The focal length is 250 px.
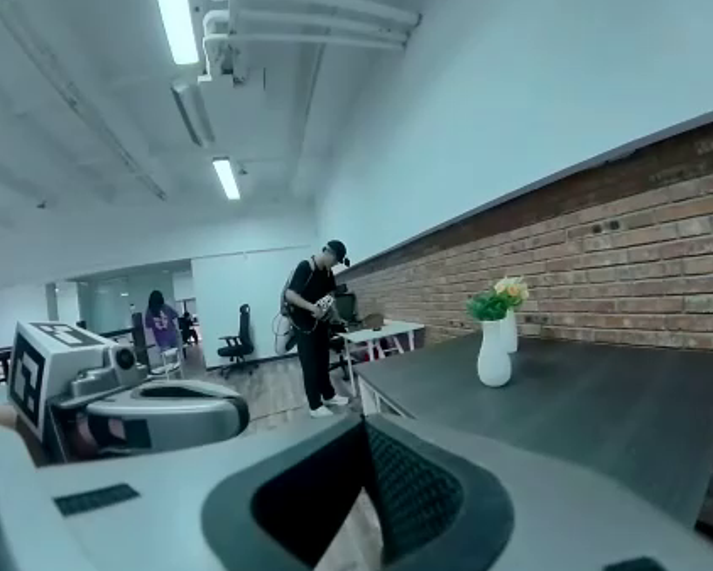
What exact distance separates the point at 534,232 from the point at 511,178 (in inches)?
10.78

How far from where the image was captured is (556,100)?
0.660 m

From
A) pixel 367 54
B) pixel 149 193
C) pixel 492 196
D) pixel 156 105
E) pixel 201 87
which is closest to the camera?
pixel 492 196

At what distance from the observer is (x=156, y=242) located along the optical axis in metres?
3.933

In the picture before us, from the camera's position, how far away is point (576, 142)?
0.642 m

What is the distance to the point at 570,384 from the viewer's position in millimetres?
563

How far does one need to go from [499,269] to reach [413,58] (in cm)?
151.7

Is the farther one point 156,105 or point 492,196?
point 156,105

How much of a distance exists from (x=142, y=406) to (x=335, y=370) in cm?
332.5

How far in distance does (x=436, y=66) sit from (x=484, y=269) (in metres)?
1.243

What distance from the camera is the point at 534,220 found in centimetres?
100.0

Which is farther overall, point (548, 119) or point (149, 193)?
point (149, 193)

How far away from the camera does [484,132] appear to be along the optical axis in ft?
3.376

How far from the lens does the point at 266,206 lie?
178.89 inches

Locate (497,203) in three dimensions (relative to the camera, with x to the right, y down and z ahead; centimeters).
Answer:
(68.4, -40.4, 111.2)

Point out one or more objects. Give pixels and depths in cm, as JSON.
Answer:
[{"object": "vase", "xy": [494, 350], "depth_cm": 69.1}]

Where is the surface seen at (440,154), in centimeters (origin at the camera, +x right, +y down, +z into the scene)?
(48.5, -77.1, 135.5)

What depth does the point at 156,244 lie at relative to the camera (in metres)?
3.936
